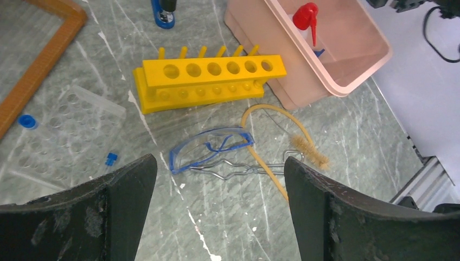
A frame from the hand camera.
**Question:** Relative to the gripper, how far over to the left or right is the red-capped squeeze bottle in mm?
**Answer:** right by 128

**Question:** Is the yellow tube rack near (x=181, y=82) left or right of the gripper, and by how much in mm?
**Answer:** left by 61

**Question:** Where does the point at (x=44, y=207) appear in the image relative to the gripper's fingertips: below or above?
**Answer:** below

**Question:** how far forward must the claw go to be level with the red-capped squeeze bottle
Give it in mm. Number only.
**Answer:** 314

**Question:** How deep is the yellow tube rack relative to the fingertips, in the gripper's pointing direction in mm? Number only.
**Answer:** 171

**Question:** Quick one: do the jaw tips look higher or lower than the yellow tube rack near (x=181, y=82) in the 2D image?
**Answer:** lower

